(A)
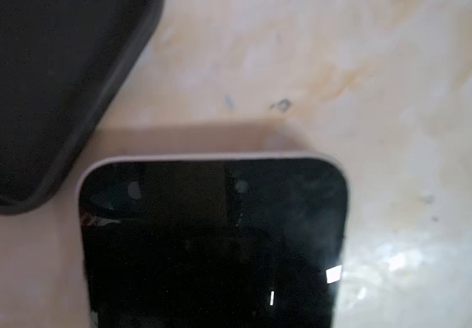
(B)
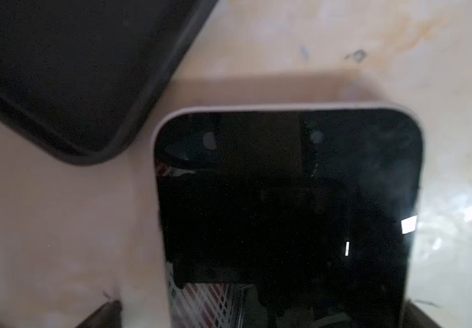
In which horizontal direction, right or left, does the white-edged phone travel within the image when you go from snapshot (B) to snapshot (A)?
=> Left
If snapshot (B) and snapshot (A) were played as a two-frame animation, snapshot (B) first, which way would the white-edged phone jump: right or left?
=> Left
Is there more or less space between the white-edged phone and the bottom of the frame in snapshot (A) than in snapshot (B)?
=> Less
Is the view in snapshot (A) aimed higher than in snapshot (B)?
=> Yes
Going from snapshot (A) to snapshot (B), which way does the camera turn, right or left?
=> Left
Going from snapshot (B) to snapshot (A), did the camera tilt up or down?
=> Up
